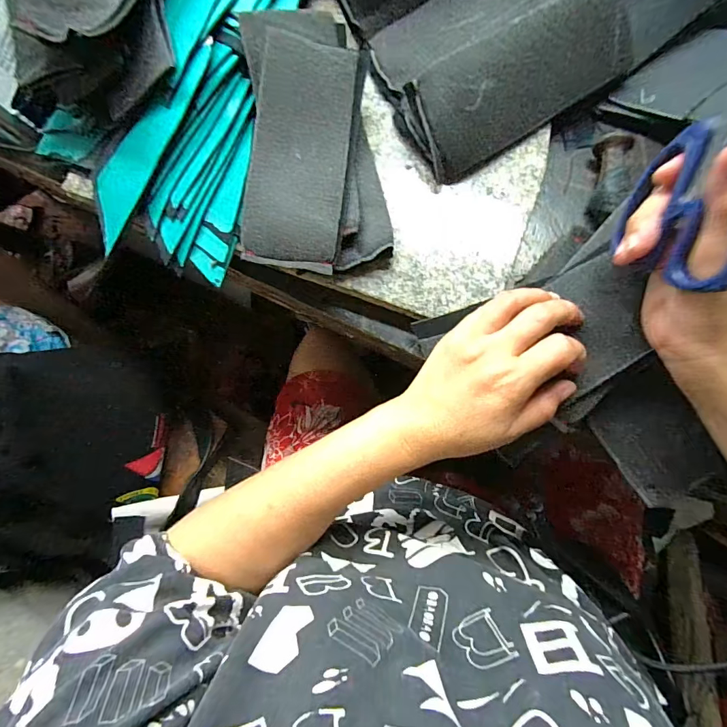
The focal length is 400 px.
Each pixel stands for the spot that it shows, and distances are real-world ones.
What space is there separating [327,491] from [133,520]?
0.373 meters

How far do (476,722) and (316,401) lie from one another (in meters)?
0.368

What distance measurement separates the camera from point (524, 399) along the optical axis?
26.0 centimetres

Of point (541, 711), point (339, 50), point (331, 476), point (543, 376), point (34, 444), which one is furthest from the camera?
point (34, 444)

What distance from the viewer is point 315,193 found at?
0.318 metres

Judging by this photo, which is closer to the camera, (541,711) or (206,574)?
(541,711)

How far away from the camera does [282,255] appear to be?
0.315 m

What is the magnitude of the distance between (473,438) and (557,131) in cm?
28.1

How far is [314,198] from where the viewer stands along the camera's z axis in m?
0.317

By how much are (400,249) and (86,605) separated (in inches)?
12.81

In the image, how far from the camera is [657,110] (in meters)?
0.334

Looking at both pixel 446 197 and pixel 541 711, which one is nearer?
pixel 541 711

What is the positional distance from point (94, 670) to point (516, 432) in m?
0.263

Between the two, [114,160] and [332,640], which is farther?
[114,160]

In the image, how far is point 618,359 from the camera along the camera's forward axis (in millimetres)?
276

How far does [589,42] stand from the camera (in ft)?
1.046

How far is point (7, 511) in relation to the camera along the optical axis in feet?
1.463

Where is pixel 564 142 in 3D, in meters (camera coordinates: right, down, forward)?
(0.176, -0.193, 0.353)

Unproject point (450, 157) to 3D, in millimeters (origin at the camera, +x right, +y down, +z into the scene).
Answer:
(69, -165, 323)

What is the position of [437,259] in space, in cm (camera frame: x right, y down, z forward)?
(6.0, -8.4, 32.8)

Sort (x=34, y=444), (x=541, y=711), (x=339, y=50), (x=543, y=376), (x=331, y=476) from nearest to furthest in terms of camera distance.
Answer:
(x=541, y=711)
(x=543, y=376)
(x=331, y=476)
(x=339, y=50)
(x=34, y=444)

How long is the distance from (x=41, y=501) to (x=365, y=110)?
1.813 ft

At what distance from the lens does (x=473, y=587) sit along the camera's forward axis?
11.11 inches
